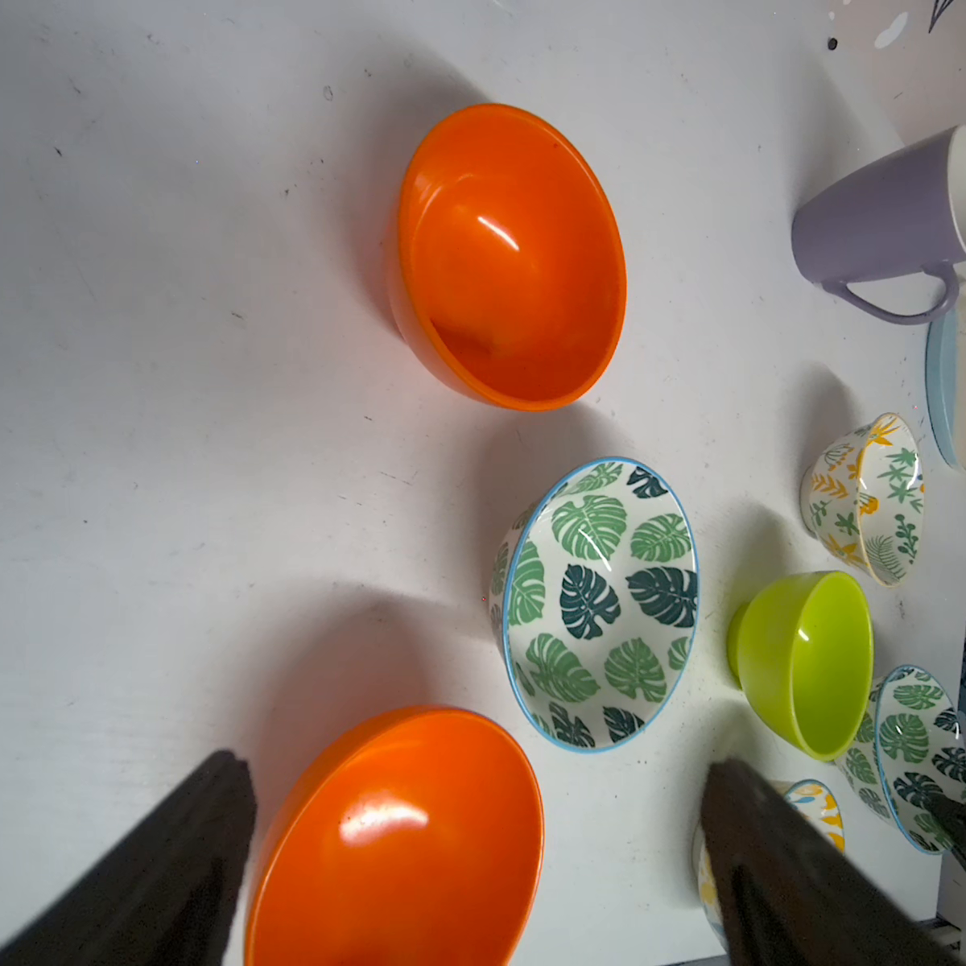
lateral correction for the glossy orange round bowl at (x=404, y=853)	Left
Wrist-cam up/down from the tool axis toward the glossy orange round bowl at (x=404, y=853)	Down
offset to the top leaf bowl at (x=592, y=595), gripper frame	Right: 5.7 centimeters, down: 9.6 centimeters, forward: 16.8 centimeters
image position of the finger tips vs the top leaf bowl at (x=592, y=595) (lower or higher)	Lower
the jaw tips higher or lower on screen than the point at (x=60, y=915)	Higher
